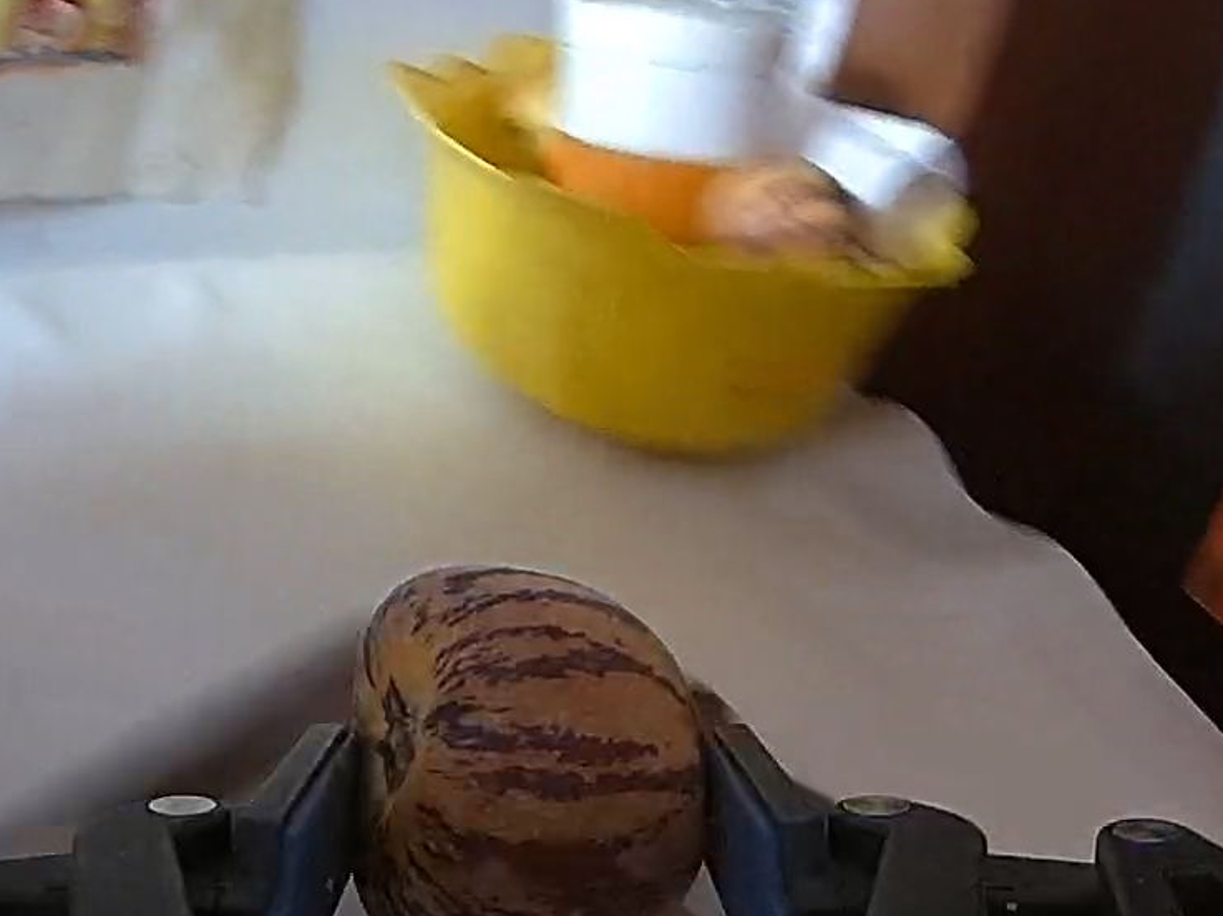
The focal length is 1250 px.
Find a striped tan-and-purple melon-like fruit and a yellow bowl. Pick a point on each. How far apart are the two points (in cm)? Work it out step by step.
Striped tan-and-purple melon-like fruit: pixel (530, 732), depth ≈ 12.0 cm
Yellow bowl: pixel (649, 342), depth ≈ 39.3 cm
Difference in the image plane ≈ 7.4 cm
Depth difference = 39.3 - 12.0 = 27.3 cm
Distance = √(difference in the image plane² + depth difference²) = √(7.4² + 27.3²) = 28.3 cm
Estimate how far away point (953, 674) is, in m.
0.366
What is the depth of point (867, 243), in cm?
38.3
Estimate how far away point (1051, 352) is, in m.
0.610
